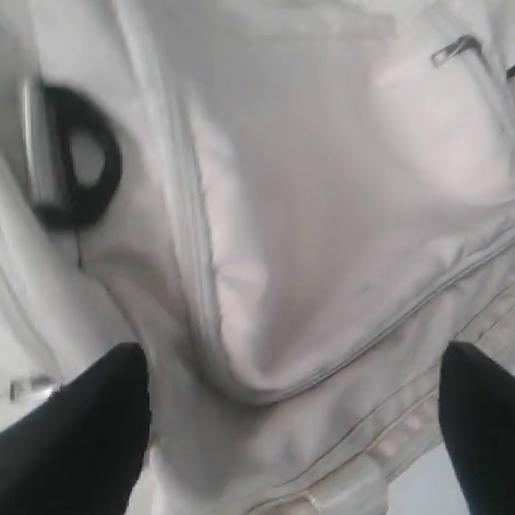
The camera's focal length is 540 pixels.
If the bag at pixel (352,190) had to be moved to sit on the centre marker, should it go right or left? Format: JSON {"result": "left"}
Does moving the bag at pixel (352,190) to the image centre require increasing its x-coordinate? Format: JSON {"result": "no"}
